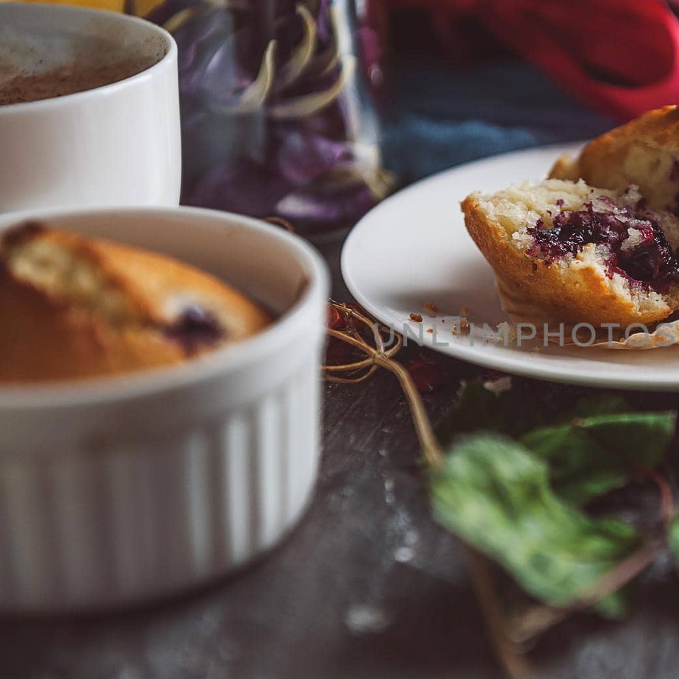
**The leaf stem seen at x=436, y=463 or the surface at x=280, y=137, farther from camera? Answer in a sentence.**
Of the leaf stem seen at x=436, y=463 and the surface at x=280, y=137, the more distant from the viewpoint is the surface at x=280, y=137.

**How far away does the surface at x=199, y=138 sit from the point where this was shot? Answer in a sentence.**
The surface at x=199, y=138 sits 44.9 cm from the camera.

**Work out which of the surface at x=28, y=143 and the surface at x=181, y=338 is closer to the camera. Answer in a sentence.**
When the surface at x=28, y=143 and the surface at x=181, y=338 are compared by distance to the camera, the closer is the surface at x=181, y=338.

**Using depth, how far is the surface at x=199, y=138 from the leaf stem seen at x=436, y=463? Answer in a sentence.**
distance from the surface at x=199, y=138 to the leaf stem seen at x=436, y=463 is roughly 15.6 cm

